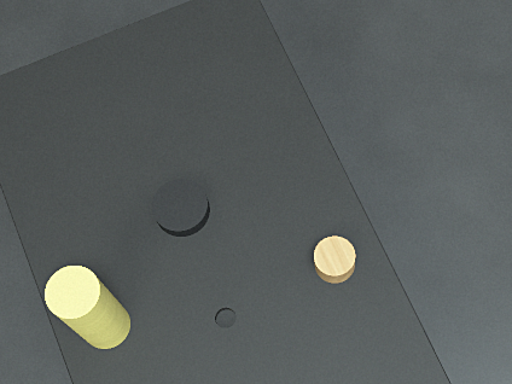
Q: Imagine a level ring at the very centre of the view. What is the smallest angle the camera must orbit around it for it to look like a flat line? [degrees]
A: 68
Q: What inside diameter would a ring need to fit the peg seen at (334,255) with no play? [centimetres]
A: 1.5
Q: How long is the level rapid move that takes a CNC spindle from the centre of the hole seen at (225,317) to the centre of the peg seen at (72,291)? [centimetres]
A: 4.4
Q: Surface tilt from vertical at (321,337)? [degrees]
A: 90
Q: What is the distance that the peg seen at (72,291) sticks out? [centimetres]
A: 4.7
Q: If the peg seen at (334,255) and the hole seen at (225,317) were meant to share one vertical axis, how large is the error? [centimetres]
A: 4.5
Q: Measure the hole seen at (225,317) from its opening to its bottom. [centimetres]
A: 0.3
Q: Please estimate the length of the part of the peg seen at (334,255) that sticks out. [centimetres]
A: 1.0
